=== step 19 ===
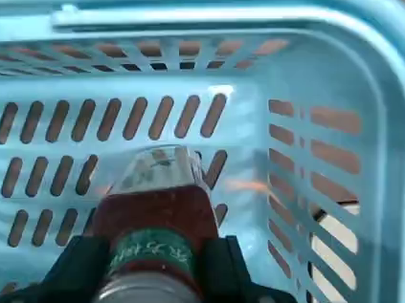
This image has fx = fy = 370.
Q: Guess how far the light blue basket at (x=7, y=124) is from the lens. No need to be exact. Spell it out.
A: thirty centimetres
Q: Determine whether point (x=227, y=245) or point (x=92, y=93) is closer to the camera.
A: point (x=227, y=245)
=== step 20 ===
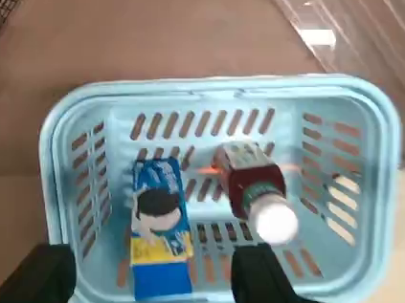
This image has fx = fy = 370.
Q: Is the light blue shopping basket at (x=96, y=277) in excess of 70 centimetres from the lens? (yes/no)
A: no
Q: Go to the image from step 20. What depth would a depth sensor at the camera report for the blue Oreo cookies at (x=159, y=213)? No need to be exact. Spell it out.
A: forty centimetres
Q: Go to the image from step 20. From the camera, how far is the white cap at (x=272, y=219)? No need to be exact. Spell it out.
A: thirty-two centimetres
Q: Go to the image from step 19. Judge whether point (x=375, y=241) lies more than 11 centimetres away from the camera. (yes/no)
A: yes
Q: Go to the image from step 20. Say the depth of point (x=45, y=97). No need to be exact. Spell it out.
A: forty-seven centimetres
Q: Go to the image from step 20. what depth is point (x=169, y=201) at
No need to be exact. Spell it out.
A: forty-two centimetres
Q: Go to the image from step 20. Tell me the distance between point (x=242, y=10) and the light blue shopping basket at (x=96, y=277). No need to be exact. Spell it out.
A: thirty-seven centimetres
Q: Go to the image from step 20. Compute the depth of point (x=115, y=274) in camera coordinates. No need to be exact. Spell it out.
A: forty centimetres
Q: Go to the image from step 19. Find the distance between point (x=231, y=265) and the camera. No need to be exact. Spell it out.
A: thirteen centimetres
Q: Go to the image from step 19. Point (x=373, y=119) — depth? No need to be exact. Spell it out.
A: sixteen centimetres
